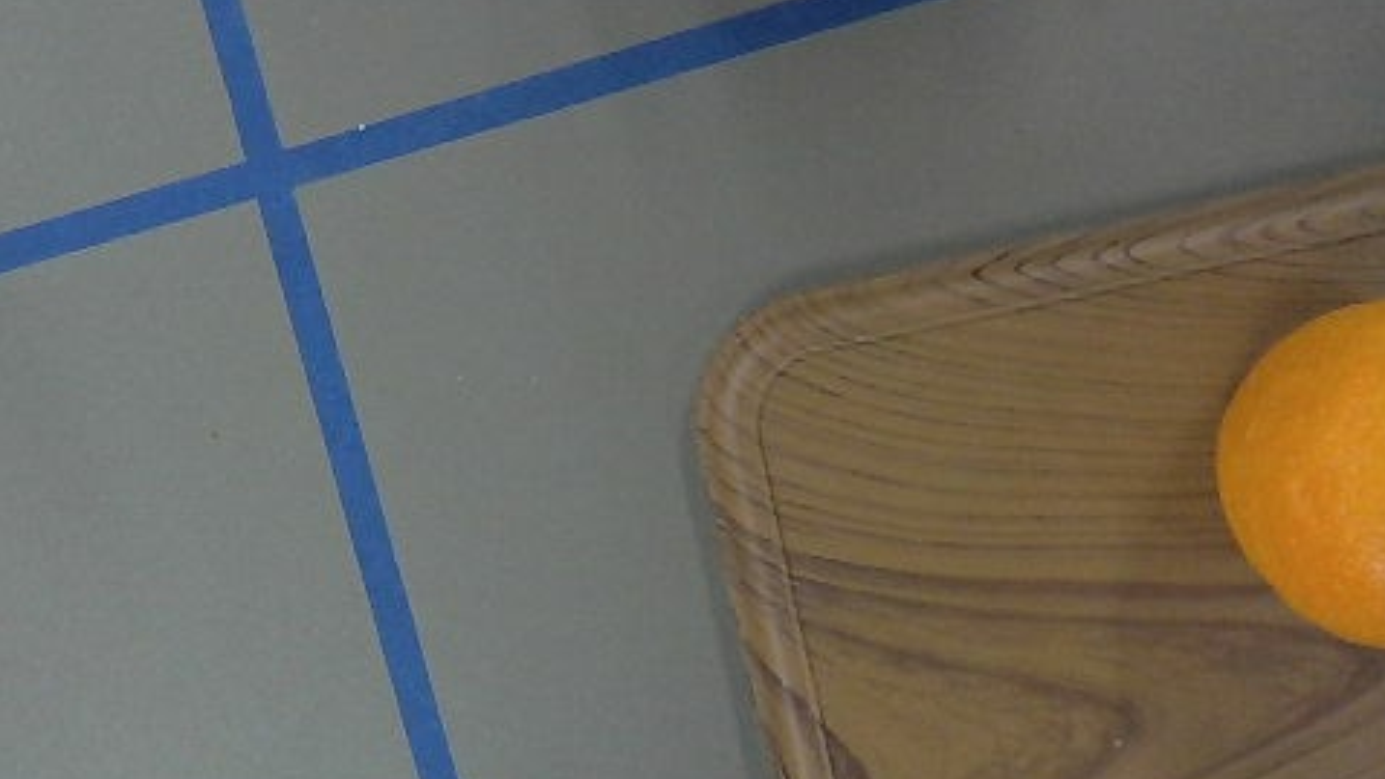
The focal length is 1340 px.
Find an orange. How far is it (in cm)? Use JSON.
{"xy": [1342, 473], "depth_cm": 26.6}
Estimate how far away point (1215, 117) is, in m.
0.327
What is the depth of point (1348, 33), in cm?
32.2
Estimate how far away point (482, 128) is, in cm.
34.6
